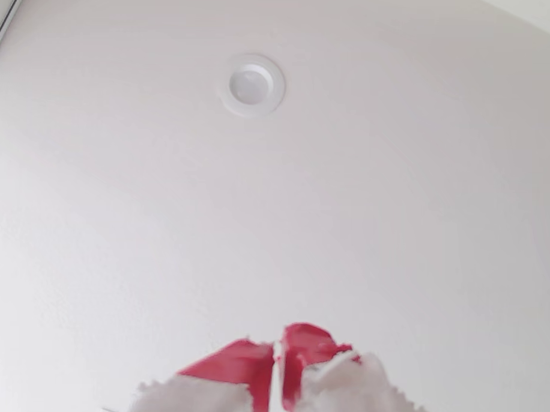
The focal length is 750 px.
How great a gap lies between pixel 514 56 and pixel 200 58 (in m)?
0.301

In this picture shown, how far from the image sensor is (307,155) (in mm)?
635

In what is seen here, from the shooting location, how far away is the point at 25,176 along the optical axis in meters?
0.612

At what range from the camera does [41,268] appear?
0.599 meters

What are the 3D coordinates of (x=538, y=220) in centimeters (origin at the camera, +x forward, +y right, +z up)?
(64.0, 24.3, -1.4)

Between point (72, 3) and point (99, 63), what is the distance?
7.0 centimetres

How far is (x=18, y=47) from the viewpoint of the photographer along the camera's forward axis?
634mm

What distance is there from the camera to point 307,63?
651 millimetres

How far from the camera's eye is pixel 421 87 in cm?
65.7

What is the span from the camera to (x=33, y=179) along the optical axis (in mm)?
612

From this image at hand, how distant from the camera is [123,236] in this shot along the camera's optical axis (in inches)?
23.99

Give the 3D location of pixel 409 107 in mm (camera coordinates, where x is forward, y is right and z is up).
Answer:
(652, 122, 89)

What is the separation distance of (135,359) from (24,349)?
0.095 metres

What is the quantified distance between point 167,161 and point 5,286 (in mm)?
176

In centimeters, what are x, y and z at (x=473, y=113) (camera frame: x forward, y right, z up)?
(65.7, 18.4, 8.5)

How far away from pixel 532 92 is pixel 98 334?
45.5cm

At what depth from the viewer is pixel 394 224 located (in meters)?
0.629

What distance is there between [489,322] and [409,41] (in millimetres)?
266
